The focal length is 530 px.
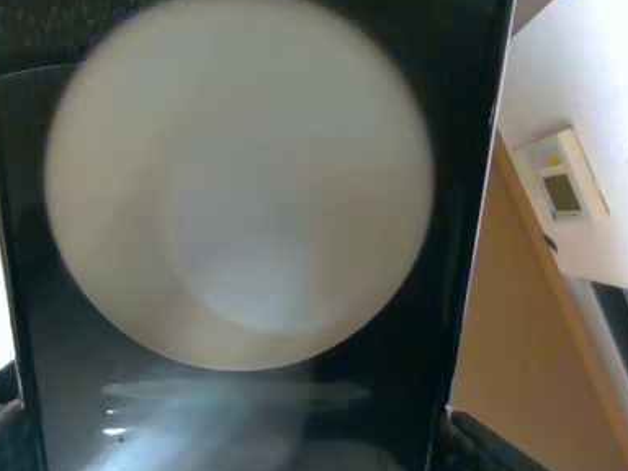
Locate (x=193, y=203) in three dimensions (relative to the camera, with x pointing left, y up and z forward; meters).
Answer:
(0.018, 0.005, 0.076)

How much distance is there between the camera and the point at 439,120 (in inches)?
3.12

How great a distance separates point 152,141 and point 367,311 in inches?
1.65

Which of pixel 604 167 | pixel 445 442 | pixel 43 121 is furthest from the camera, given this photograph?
pixel 604 167

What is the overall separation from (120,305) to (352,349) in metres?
0.038

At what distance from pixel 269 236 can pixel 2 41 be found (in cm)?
4.5

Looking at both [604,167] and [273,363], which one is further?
[604,167]

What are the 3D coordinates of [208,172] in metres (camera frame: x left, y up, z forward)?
(0.015, 0.009, 0.076)

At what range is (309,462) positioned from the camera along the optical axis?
93 mm

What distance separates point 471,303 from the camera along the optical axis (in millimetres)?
918

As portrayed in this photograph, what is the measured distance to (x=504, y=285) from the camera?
0.924 meters

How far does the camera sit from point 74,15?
68 millimetres

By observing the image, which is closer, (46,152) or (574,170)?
(46,152)

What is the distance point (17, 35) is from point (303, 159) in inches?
1.67

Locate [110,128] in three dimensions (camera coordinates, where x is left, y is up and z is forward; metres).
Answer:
(0.029, 0.015, 0.072)

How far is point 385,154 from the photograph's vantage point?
7.9cm

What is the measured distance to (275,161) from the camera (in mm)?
77

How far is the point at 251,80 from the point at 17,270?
0.044m

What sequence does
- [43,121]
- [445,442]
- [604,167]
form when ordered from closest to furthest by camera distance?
[43,121]
[445,442]
[604,167]

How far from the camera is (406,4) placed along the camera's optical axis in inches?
2.94

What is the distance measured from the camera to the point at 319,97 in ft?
0.250

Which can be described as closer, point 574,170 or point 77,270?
point 77,270
